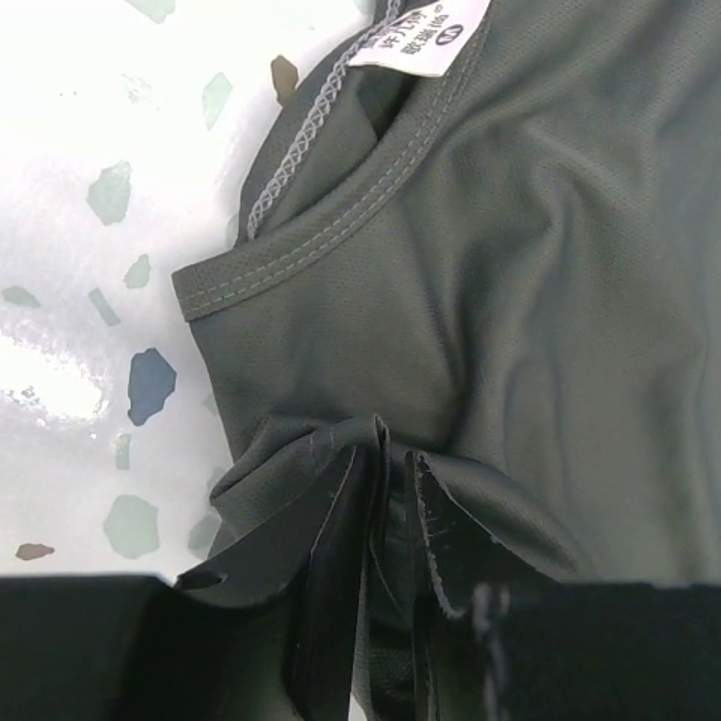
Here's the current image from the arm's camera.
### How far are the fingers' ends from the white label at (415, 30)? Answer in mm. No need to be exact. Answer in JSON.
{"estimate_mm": 112}

